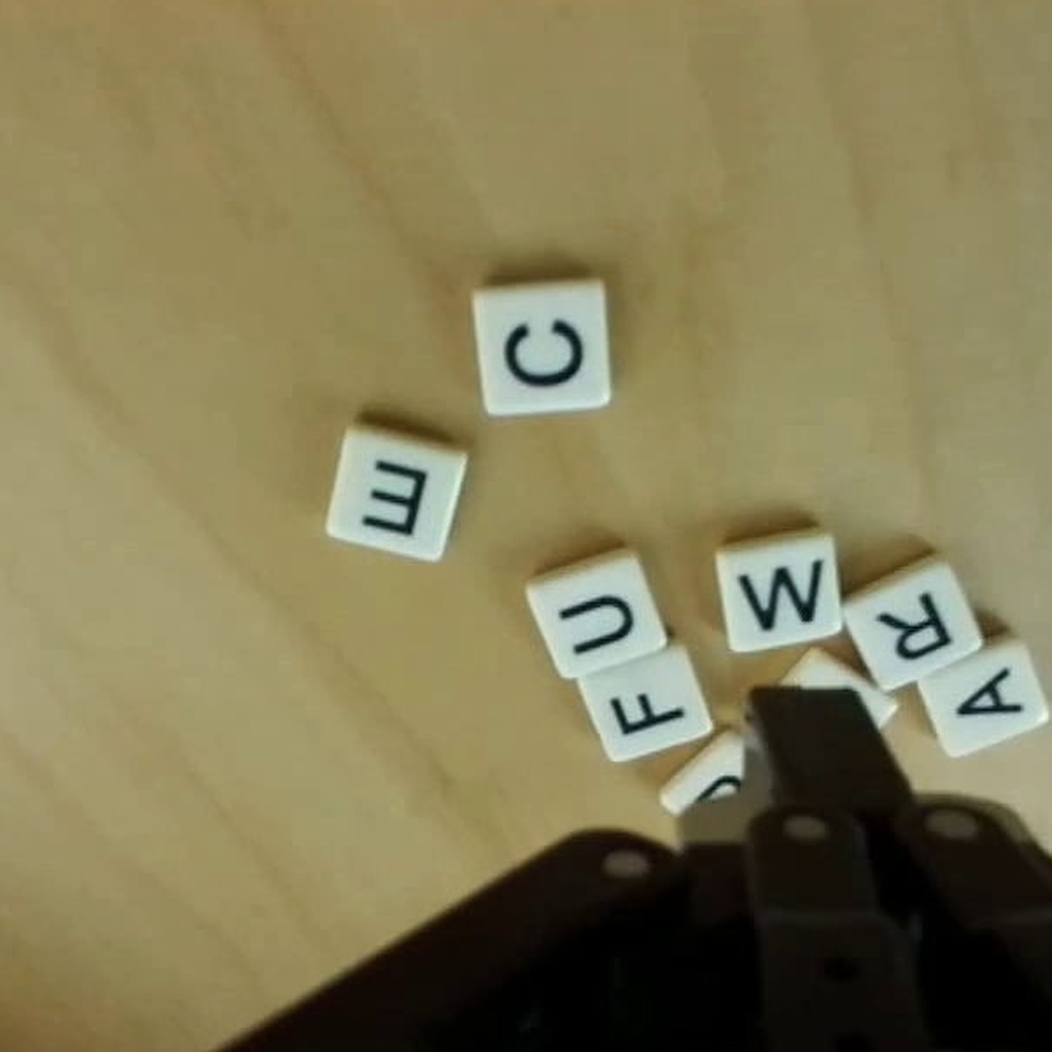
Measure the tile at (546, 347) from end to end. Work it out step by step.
True size ≈ 1.9 cm
Opposite edges: (478, 353), (607, 342)
Size in the image = √((607 − 478)² + (353 − 342)²) = 129 px
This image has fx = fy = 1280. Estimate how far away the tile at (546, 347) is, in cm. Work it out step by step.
Distance = focal length × true size ÷ size in the image = 1280 × 1.9 ÷ 129 = 18.9 cm
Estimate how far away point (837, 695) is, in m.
0.16
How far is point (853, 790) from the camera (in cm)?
13.9
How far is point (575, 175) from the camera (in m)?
0.18
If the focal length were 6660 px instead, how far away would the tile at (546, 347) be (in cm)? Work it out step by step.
Distance = focal length × true size ÷ size in the image = 6660 × 1.9 ÷ 129 = 98.1 cm
